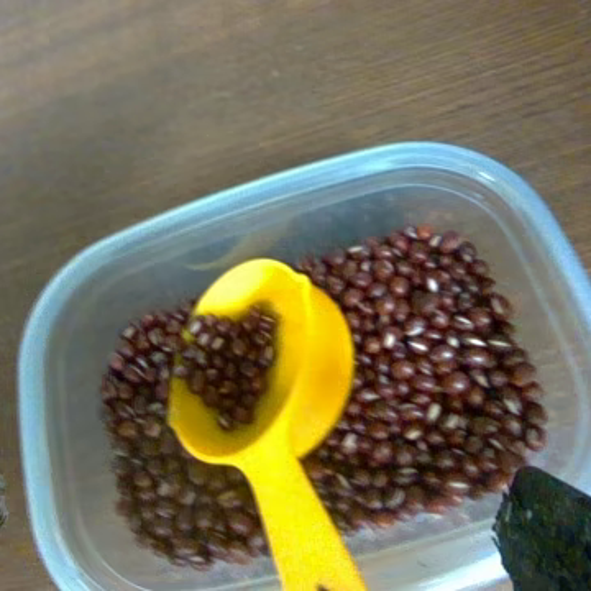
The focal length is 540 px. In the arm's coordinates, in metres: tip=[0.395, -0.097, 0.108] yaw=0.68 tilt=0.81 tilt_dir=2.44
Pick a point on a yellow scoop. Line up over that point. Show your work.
Yellow scoop: at (261, 448)
Spot straight below the gripper: (284, 492)
Error right in the picture: about -0.008 m
Error up in the picture: about 0.011 m
Picture right, in the arm's axes = (cos(yaw), sin(yaw)) = (cos(0.68), sin(0.68)) = (0.778, 0.629)
Picture up, in the arm's axes = (-sin(yaw), cos(yaw)) = (-0.629, 0.778)
Move = error right * picture right + error up * picture up = -0.008 * (0.778, 0.629) + 0.011 * (-0.629, 0.778) = (-0.013, 0.004) m
Target = tip + move = (0.395, -0.097) + (-0.013, 0.004) = (0.382, -0.093) m
Distance to move = sqrt((-0.013)^2 + 0.004^2) = 0.014 m
Lined up to begin with (within 0.02 m)? 0.014 < 0.02, so yes
